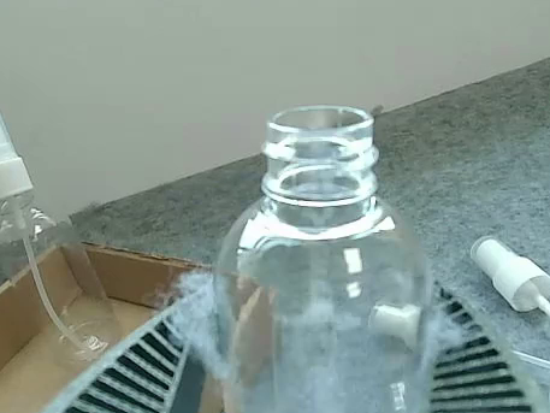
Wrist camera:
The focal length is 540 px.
Q: I want to know how far the wall at x=157, y=28 is from the camera. A rough figure will do.
A: 408 millimetres
Q: How far from the camera would you say point x=86, y=43 is? A rough figure will do.
A: 399 millimetres
Q: I need to know which is nearer the camera, point x=51, y=224 or point x=441, y=316.
A: Point x=441, y=316
Q: Please report the distance between the lens and point x=386, y=123. A rough figure will do.
A: 501 millimetres
